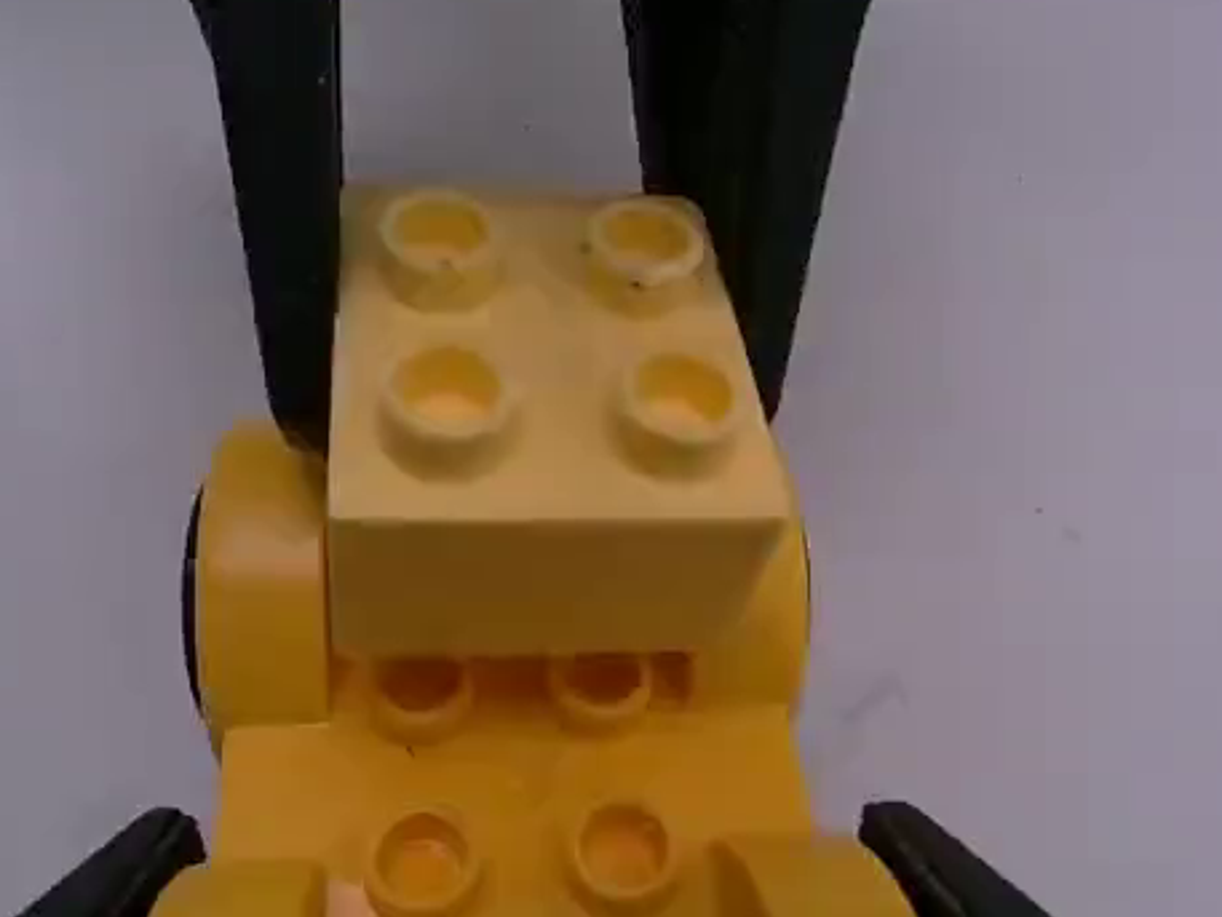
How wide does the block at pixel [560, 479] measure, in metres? 0.032
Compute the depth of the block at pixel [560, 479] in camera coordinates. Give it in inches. 2.9
